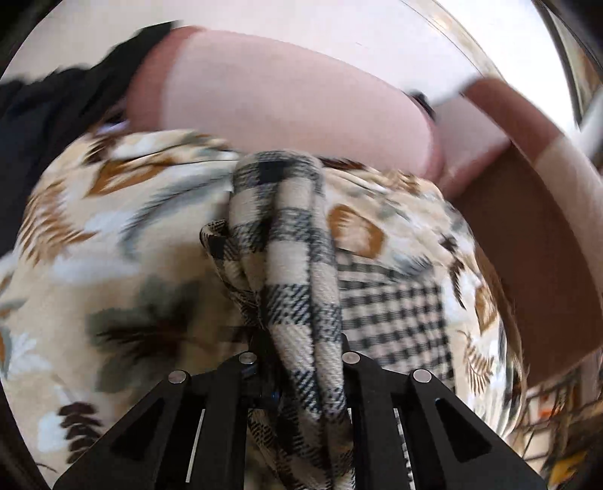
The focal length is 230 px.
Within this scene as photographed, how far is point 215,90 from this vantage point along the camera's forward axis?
1.013ft

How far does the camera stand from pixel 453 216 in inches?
19.98

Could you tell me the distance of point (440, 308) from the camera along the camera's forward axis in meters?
0.323

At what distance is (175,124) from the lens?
31.9 centimetres

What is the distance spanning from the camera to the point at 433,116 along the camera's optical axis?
607mm

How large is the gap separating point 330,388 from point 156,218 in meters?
0.293

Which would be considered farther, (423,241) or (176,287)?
(423,241)

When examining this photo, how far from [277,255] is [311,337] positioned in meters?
0.030

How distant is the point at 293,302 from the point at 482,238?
2.578ft

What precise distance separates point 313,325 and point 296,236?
0.105 ft

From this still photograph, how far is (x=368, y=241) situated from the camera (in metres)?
0.383

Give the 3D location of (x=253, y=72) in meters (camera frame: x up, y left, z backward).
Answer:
(0.321, 0.083, -0.315)

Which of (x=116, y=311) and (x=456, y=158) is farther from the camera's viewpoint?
(x=456, y=158)

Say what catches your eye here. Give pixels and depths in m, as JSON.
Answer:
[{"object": "leafy blanket", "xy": [113, 241], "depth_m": 0.218}, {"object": "bunched checked cloth", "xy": [290, 245], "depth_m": 0.082}, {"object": "pink sofa", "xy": [286, 98], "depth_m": 0.358}]

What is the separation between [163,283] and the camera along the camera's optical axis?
0.222m

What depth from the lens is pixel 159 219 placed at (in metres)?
0.262

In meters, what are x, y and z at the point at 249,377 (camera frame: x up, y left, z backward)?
(-0.044, 0.018, -0.073)

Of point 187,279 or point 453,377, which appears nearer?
point 187,279
